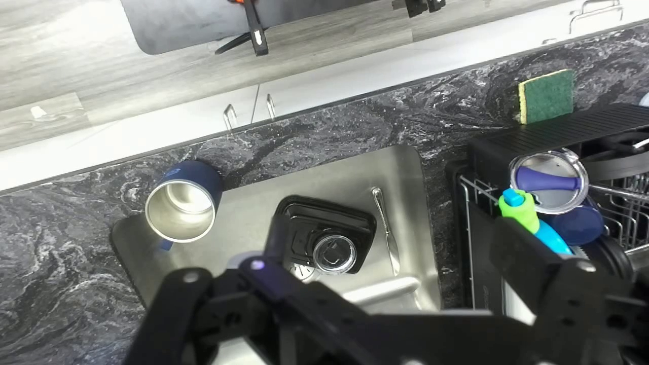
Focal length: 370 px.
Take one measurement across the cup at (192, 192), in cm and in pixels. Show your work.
Real size ~ 11.7 cm
Opposite edges: (162, 237), (210, 167)
Apparent size = sqrt((210 - 162)**2 + (237 - 167)**2) = 85 px
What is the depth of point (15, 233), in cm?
57.7
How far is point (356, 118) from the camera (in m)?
0.569
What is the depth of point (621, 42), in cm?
57.3
